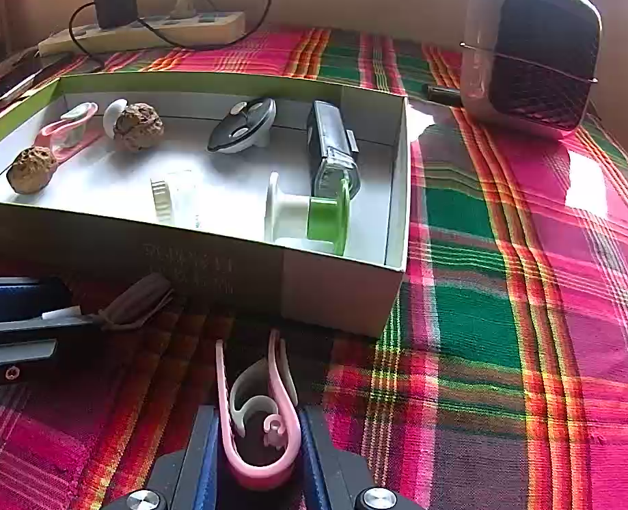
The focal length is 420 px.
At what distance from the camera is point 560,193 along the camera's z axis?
0.825ft

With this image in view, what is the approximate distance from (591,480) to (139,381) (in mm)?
170

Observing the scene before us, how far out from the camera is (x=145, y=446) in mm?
112

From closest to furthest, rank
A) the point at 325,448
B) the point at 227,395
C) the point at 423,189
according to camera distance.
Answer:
1. the point at 325,448
2. the point at 227,395
3. the point at 423,189

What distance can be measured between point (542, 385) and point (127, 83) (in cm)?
29.1

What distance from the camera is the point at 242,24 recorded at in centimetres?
44.4

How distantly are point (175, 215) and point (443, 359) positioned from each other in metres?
0.12

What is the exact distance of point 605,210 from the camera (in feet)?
0.81

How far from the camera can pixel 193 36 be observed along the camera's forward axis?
0.40 m

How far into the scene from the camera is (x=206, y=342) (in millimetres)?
143

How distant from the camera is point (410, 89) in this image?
348 millimetres

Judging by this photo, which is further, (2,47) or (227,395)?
(2,47)

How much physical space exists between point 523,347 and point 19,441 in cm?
19.3

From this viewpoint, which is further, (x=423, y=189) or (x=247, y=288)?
(x=423, y=189)

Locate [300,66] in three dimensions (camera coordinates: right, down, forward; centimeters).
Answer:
(-0.8, -17.6, 36.5)

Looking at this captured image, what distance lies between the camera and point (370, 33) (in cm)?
49.6

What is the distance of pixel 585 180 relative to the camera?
0.28 meters

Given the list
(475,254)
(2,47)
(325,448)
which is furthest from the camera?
(2,47)

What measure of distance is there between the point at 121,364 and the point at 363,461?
3.56 inches

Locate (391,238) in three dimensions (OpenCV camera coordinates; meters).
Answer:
(0.034, -0.007, 0.182)

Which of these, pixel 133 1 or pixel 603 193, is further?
pixel 133 1

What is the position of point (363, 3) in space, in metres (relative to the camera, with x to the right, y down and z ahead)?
(0.074, -0.325, 0.470)

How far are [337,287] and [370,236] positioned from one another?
0.06 metres
